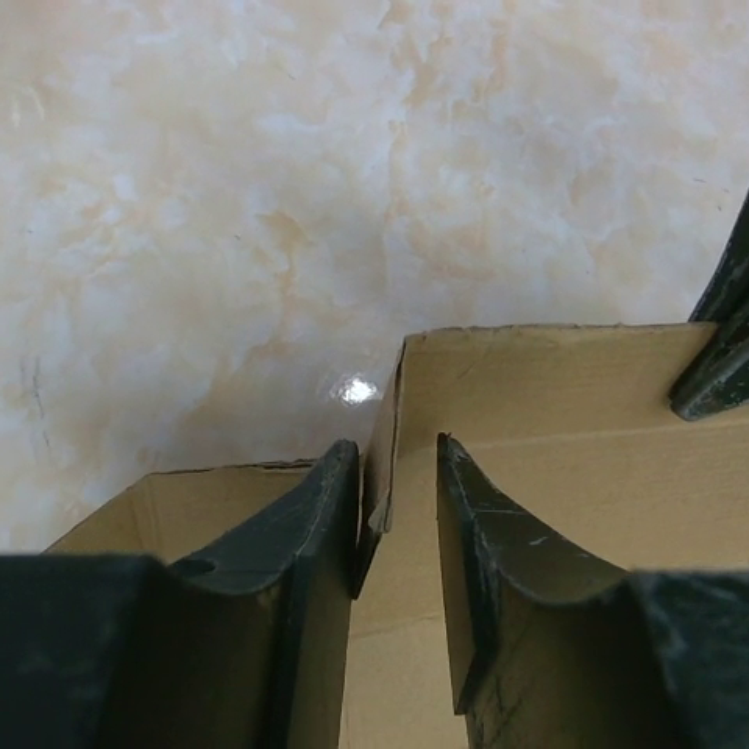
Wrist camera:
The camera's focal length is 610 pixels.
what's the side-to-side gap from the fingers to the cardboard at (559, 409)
41 mm right
